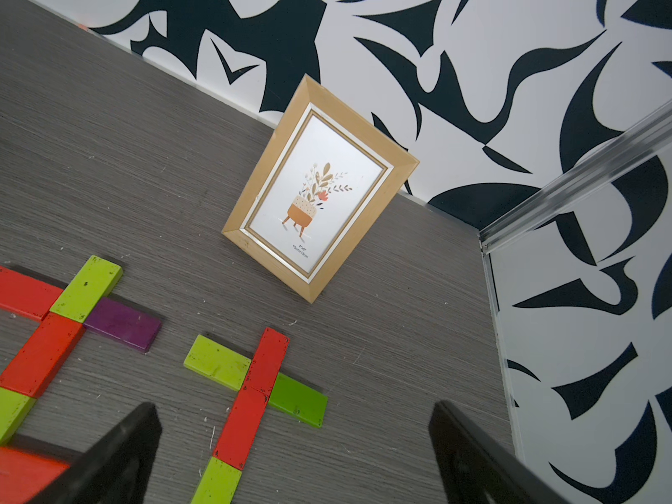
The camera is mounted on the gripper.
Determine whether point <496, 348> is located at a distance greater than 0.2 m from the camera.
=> Yes
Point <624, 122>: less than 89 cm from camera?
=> Yes
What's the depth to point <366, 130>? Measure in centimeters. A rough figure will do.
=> 29 cm
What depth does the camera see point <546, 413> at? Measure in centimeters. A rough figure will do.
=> 44 cm
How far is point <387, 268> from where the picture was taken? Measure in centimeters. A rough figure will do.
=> 45 cm
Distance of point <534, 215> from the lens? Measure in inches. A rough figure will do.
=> 22 in
